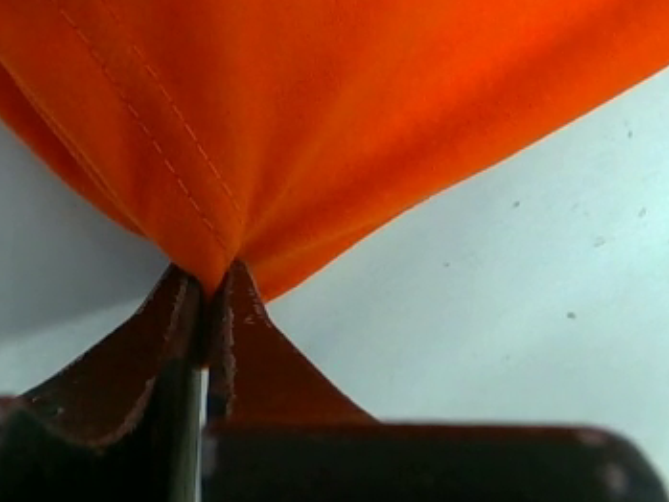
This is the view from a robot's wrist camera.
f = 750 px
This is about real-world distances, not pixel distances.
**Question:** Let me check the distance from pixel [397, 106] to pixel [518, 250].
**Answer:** Approximately 6.3 cm.

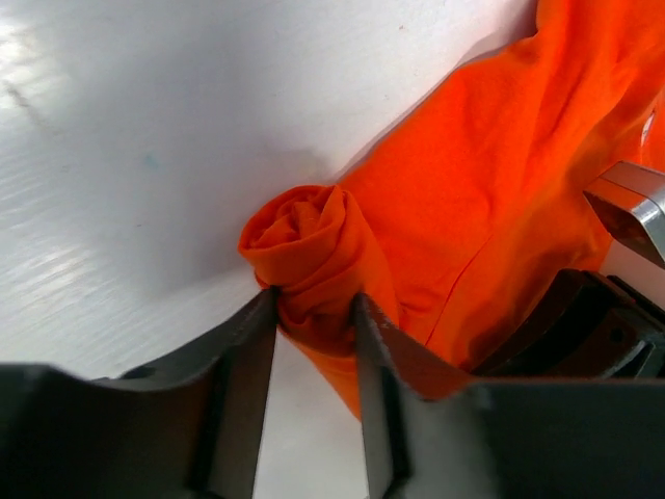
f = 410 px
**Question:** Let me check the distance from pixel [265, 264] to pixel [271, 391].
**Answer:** Approximately 9.1 cm.

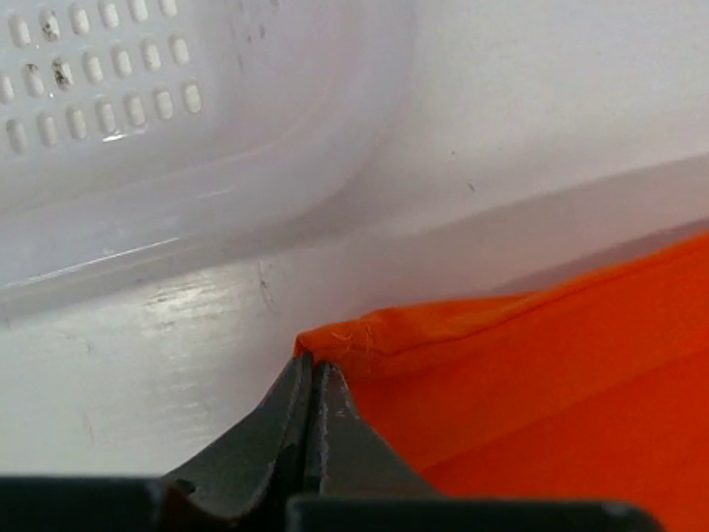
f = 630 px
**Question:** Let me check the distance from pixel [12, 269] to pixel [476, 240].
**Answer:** Approximately 15.7 cm.

